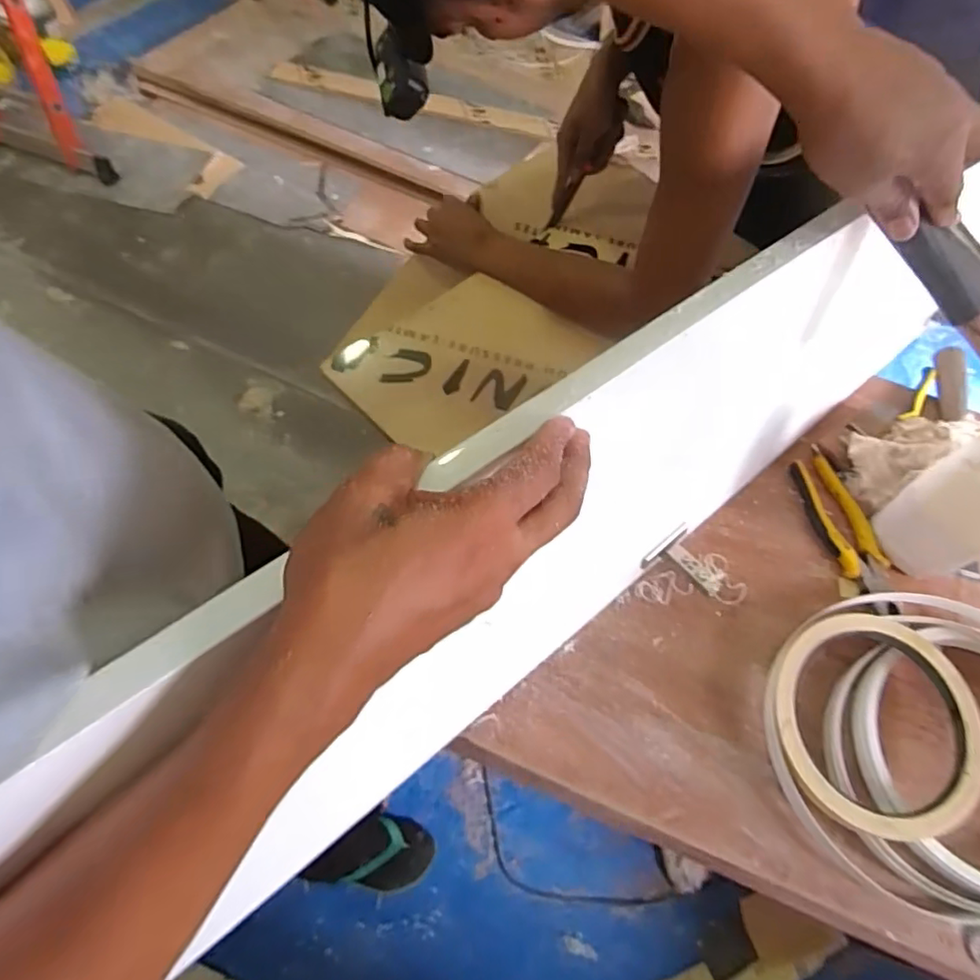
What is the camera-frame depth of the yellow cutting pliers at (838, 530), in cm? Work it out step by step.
Edges: (813, 448), (881, 592)
Actual size across the line of sight ≈ 18.2 cm
Size in pixels = √((881 - 813)² + (592 - 448)²) = 159 px
Focal length ≈ 610 px
Depth = focal length × actual size / size in pixels = 610 × 18.2 / 159 = 69.8 cm
